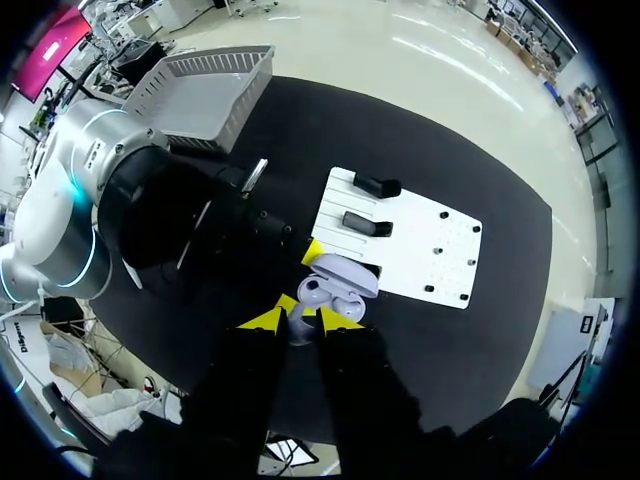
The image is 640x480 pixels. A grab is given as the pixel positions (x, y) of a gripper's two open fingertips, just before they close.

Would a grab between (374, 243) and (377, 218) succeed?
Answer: Yes

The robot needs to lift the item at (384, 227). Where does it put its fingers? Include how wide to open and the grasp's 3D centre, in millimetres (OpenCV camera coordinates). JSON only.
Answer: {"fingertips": [[359, 241], [367, 214]], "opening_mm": 41, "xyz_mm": [79, -8, 294]}

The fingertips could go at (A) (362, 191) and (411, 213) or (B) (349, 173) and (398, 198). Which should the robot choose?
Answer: B

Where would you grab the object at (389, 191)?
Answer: [[374, 170], [375, 213]]

